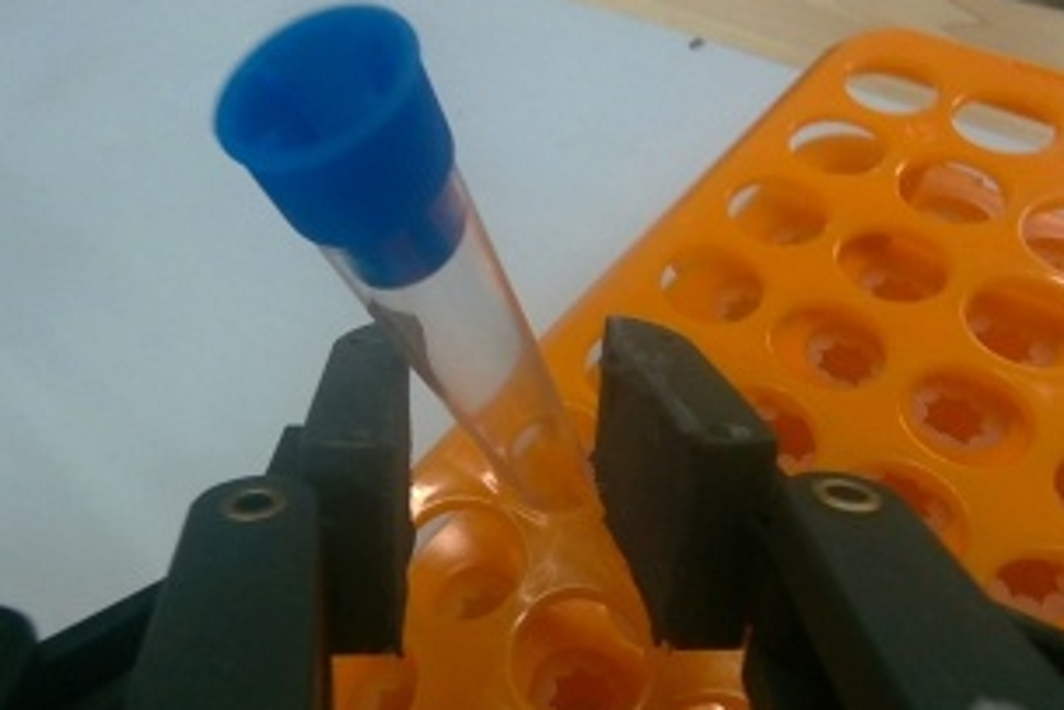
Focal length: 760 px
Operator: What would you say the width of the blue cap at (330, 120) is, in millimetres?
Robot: 14 millimetres
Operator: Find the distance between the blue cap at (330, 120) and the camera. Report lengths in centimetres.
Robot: 5.8 centimetres
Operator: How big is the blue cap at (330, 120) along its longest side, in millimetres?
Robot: 21 millimetres
